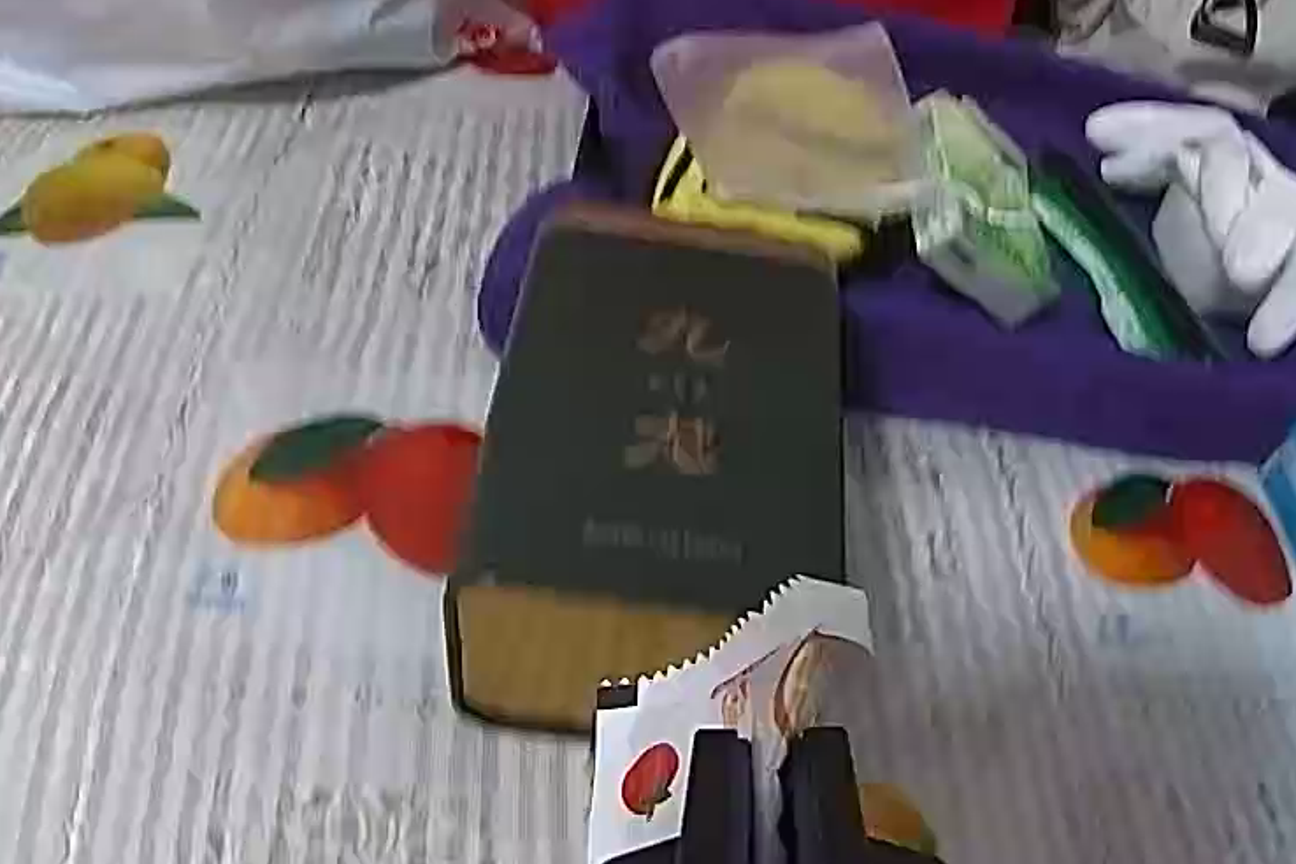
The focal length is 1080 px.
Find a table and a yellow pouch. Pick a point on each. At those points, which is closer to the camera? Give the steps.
Table: at (79, 673), depth ≈ 22.5 cm
Yellow pouch: at (782, 120), depth ≈ 36.0 cm
Comparison: 22.5 < 36.0
Answer: table
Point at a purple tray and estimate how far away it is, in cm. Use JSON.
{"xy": [1045, 357], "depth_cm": 31.8}
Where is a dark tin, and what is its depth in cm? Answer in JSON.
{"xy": [659, 462], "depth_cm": 22.2}
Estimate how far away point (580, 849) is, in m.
0.230
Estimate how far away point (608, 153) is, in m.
0.349
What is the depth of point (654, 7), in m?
0.417
